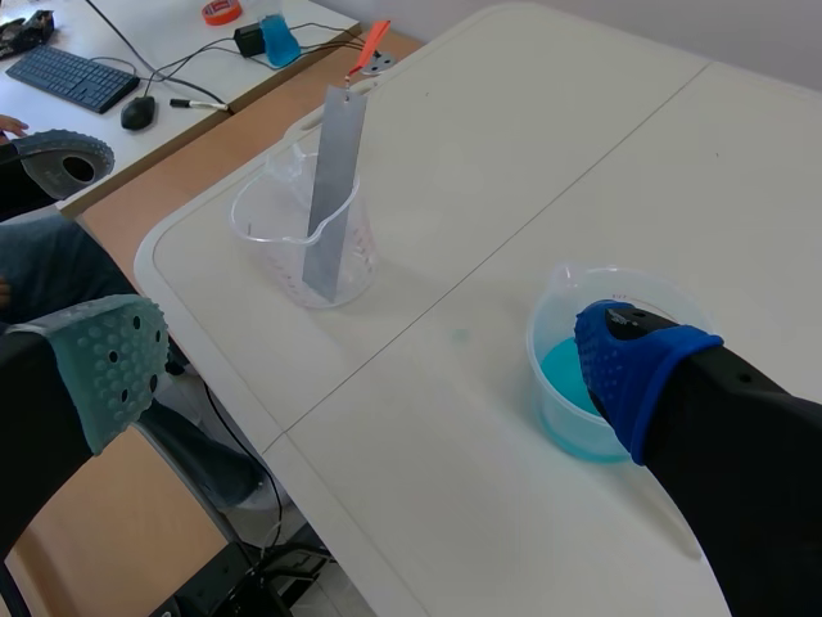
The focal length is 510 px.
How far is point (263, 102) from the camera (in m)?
0.973
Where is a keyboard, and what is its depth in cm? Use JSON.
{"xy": [71, 77], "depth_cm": 111.3}
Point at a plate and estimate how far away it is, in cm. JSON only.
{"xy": [332, 193], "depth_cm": 36.6}
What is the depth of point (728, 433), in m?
0.075
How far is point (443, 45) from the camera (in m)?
0.578
